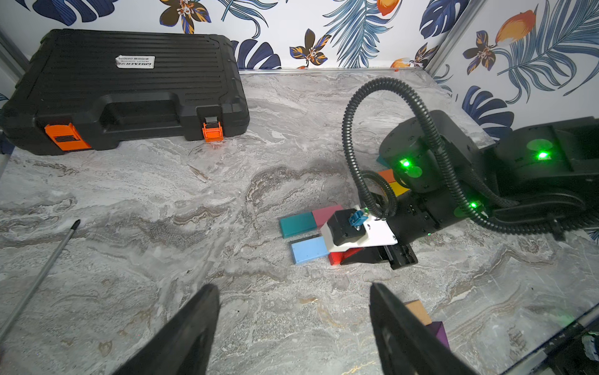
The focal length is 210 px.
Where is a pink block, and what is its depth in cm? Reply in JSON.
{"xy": [321, 214], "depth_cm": 37.7}
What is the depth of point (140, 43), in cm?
45.1
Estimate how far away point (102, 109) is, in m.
0.35
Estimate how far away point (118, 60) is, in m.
0.41
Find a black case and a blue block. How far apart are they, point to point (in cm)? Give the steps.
Black case: pixel (119, 104), depth ≈ 36.7 cm
Blue block: pixel (296, 224), depth ≈ 35.8 cm
Offset in the image plane ≈ 36.6 cm
Depth offset = 36.7 − 35.8 = 0.9 cm
Total distance = √(offset in the image plane² + depth offset²) = √(36.6² + 0.9²) = 36.6 cm
